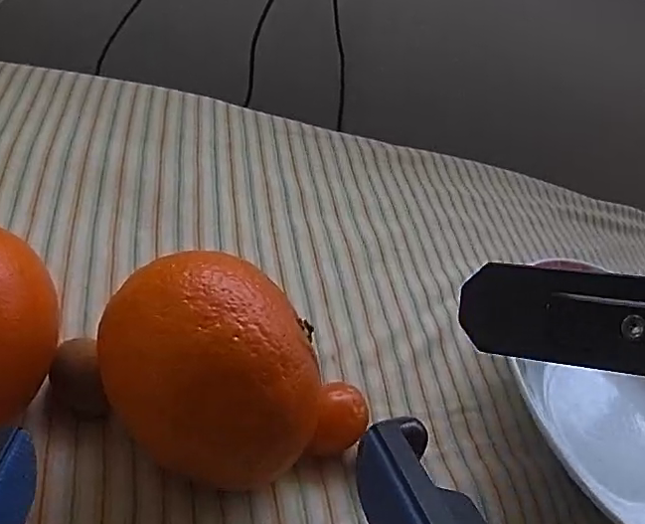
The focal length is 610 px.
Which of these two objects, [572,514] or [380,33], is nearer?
[572,514]

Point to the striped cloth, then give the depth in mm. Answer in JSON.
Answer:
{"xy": [309, 211], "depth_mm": 328}

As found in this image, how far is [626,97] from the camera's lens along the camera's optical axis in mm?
633

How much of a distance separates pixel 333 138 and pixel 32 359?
27.3 centimetres

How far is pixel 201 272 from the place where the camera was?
0.548 ft

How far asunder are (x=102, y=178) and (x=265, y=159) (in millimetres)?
98

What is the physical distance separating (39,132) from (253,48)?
285 millimetres

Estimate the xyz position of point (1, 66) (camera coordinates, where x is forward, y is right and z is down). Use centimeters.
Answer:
(33.0, -19.5, -12.5)

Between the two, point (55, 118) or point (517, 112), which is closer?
point (55, 118)

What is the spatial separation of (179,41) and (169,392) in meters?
0.43

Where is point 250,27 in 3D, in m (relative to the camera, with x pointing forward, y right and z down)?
(0.516, -0.058, -0.209)

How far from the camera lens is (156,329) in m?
0.16

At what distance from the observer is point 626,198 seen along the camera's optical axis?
0.73m

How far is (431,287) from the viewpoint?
0.32 meters

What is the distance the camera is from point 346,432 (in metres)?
0.21

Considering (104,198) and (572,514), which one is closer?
(572,514)

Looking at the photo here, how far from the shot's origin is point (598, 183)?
71.1cm

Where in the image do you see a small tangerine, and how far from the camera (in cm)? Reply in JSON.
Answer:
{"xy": [336, 415], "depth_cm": 21.2}

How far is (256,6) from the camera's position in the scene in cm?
50.3
